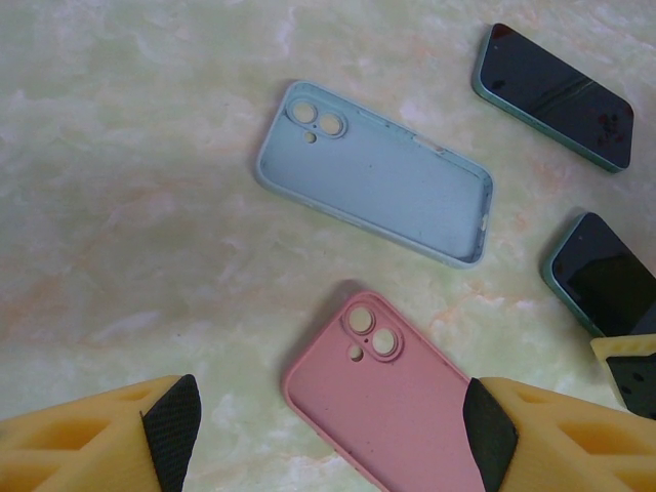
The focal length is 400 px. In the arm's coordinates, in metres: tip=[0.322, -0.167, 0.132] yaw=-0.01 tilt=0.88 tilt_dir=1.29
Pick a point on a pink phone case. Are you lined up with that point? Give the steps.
Pink phone case: at (390, 401)
Where the gripper would land if it went straight down: (262, 377)
Error right in the picture: about 0.069 m
Error up in the picture: about -0.011 m
Picture right, in the arm's axes = (cos(yaw), sin(yaw)) = (cos(-0.01), sin(-0.01)) = (1.000, -0.010)
Picture up, in the arm's axes = (-sin(yaw), cos(yaw)) = (0.010, 1.000)
Move = error right * picture right + error up * picture up = 0.069 * (1.000, -0.010) + (-0.011) * (0.010, 1.000) = (0.069, -0.012) m
New position = tip + move = (0.322, -0.167) + (0.069, -0.012) = (0.391, -0.179) m
Distance to move = sqrt(0.069^2 + (-0.012)^2) = 0.070 m
Lined up (within 0.02 m)? 0.070 >= 0.02, so no
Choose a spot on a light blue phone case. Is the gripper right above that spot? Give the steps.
Light blue phone case: at (379, 174)
Where the gripper would land if it went straight down: (262, 377)
Error right in the picture: about 0.065 m
Error up in the picture: about 0.122 m
Picture right, in the arm's axes = (cos(yaw), sin(yaw)) = (cos(-0.01), sin(-0.01)) = (1.000, -0.010)
Picture up, in the arm's axes = (-sin(yaw), cos(yaw)) = (0.010, 1.000)
Move = error right * picture right + error up * picture up = 0.065 * (1.000, -0.010) + 0.122 * (0.010, 1.000) = (0.066, 0.121) m
New position = tip + move = (0.322, -0.167) + (0.066, 0.121) = (0.388, -0.046) m
Distance to move = sqrt(0.066^2 + 0.121^2) = 0.138 m
Lined up (within 0.02 m)? 0.138 >= 0.02, so no
